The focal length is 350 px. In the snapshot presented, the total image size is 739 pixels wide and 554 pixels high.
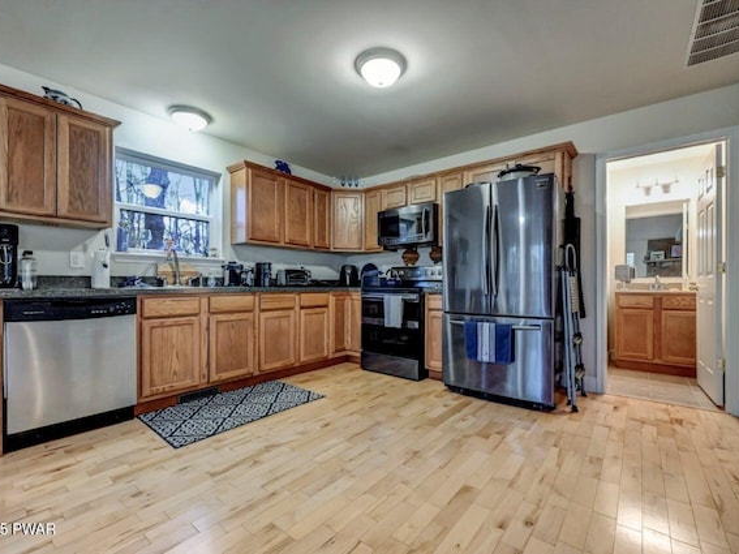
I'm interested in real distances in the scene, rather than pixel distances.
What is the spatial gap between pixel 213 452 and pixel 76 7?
2.63 m

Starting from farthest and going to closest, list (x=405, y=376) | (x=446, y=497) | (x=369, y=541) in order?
(x=405, y=376) → (x=446, y=497) → (x=369, y=541)

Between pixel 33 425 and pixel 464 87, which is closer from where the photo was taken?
pixel 33 425

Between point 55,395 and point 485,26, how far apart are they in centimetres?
346

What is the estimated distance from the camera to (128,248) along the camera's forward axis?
3.27 metres

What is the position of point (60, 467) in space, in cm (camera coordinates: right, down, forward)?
(-166, 103, 194)

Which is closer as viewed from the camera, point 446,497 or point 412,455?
point 446,497

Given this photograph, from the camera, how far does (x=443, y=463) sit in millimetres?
1927

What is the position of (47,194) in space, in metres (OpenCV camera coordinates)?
(-2.26, -0.58, 2.53)

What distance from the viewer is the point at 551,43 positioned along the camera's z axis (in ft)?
7.26

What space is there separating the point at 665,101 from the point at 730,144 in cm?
60

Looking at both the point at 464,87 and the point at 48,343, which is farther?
the point at 464,87

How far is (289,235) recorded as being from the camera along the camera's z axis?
4.24 m

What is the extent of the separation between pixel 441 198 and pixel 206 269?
8.78 ft

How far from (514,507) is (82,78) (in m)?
3.96

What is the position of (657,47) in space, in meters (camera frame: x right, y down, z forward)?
(1.86, -1.48, 2.24)

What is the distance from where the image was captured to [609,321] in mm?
4432

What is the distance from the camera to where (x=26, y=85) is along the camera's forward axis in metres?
2.67

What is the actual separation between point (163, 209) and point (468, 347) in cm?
320

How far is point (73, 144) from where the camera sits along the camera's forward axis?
2649 millimetres

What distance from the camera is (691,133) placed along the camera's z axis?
2.83 meters

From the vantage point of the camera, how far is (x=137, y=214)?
338 cm

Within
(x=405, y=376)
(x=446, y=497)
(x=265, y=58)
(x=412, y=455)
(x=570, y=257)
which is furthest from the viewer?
(x=405, y=376)
